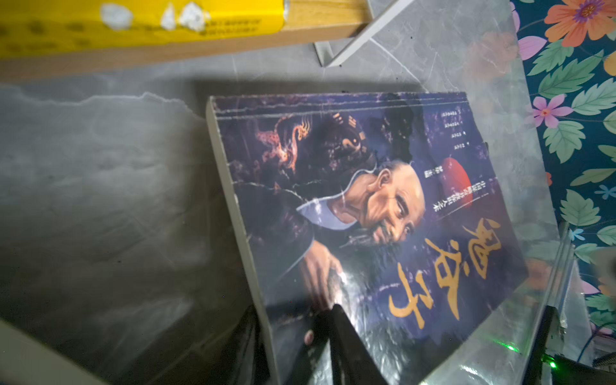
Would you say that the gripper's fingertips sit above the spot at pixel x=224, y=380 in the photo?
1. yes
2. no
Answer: 1. yes
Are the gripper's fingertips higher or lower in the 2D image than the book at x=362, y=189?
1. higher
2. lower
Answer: 2. lower
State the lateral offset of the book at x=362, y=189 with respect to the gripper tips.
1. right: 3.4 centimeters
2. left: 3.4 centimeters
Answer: 1. right: 3.4 centimeters
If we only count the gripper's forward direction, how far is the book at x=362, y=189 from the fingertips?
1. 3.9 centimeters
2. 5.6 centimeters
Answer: 1. 3.9 centimeters
